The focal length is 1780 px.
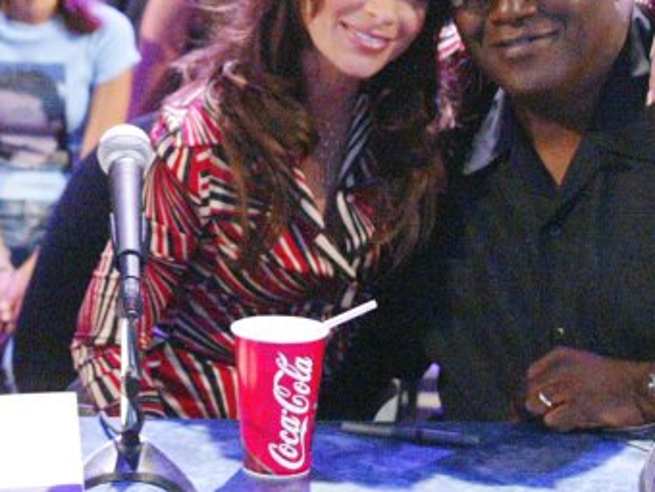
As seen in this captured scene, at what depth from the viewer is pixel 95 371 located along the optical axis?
7.46 ft

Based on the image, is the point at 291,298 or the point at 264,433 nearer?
the point at 264,433

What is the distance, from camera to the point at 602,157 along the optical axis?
2.20 meters

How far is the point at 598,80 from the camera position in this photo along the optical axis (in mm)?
2259

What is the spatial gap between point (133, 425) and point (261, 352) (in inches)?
6.2

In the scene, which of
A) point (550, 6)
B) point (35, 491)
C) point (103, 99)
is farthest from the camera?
point (103, 99)

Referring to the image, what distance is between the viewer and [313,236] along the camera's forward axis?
229cm

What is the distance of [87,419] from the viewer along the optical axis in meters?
2.05

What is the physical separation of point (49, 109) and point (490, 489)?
2.51 meters

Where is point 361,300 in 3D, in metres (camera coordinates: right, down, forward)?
(0.04, 0.07, 2.33)

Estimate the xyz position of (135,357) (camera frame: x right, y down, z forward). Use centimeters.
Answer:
(-19, 11, 178)

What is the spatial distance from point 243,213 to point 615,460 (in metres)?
0.57

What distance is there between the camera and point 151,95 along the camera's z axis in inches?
117

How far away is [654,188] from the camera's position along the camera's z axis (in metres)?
2.20

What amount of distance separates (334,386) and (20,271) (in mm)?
1706

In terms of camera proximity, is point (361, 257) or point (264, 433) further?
point (361, 257)

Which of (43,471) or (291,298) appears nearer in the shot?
(43,471)

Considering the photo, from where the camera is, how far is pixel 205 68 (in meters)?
2.37

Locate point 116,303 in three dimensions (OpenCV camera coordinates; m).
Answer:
(-0.26, 0.07, 2.22)

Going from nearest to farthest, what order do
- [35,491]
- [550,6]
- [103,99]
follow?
[35,491]
[550,6]
[103,99]

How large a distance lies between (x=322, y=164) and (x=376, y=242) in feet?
0.44

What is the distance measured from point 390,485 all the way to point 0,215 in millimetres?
2409

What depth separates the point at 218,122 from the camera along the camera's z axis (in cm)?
227
